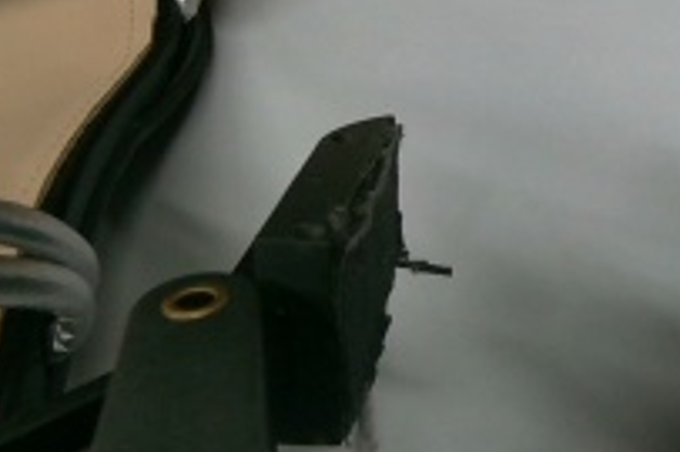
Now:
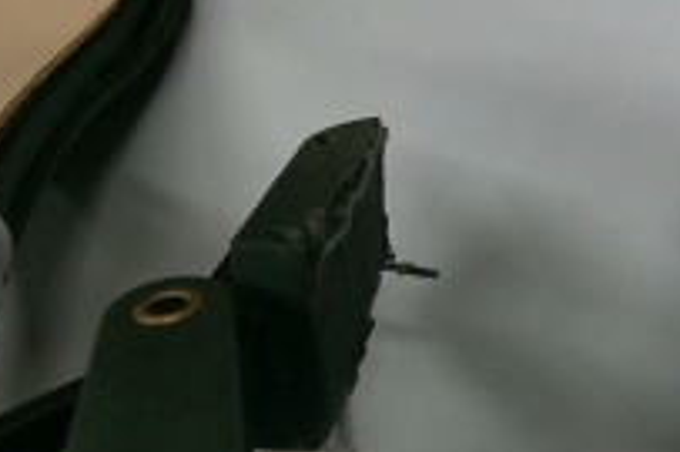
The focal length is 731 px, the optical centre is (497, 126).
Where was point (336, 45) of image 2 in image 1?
[357, 84]
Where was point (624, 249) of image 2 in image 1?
[630, 280]
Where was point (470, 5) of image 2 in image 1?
[483, 50]
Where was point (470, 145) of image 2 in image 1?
[487, 182]
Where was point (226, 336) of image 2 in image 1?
on the gripper
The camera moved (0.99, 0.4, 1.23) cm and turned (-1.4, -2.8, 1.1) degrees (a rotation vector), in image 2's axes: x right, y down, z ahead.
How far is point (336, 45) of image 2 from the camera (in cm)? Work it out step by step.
Same point in image 1: (357, 84)
Lens distortion: small
With the camera's turn undone = (357, 84) rotated by (1.4, 2.8, -1.1) degrees = (393, 69)
Disparity in x = 393 - 336 = 57 px
Pixels from centre = 393 - 497 = -104 px
Depth = (focal length * move right - pixels from centre * move ahead) / disparity = (731 * 0.99 - (-104) * 1.23) / 57 = (723.69 - (-127.92)) / 57 = 851.61 / 57 = 14.9 cm
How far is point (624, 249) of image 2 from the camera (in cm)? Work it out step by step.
Same point in image 1: (630, 280)
Lens distortion: small
With the camera's turn undone = (630, 280) rotated by (1.4, 2.8, -1.1) degrees = (669, 260)
Disparity in x = 669 - 624 = 45 px
Pixels from centre = 669 - 497 = 172 px
Depth = (focal length * move right - pixels from centre * move ahead) / disparity = (731 * 0.99 - 172 * 1.23) / 45 = (723.69 - 211.56) / 45 = 512.13 / 45 = 11.4 cm
